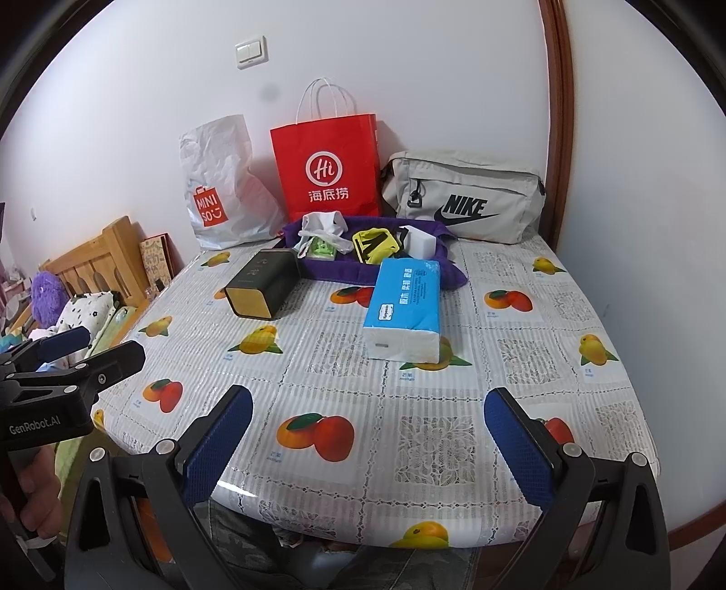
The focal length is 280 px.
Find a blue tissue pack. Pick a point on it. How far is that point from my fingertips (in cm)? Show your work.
Where the fingertips would meet: pixel (370, 385), depth: about 12.9 cm
Blue tissue pack: pixel (402, 328), depth: about 30.9 cm
Forward = object depth - fingertip depth = 30.9 - 12.9 = 18.0 cm
Right of the fingertips: about 3.6 cm
Down from the fingertips: about -1.4 cm
Total distance = sqrt(forward^2 + right^2 + down^2) = sqrt(18.0^2 + 3.6^2 + (-1.4)^2) = 18.4 cm
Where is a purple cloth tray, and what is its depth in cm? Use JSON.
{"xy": [344, 269], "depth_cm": 47.2}
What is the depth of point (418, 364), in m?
0.34
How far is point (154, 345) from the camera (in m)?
0.39
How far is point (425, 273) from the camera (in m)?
0.38
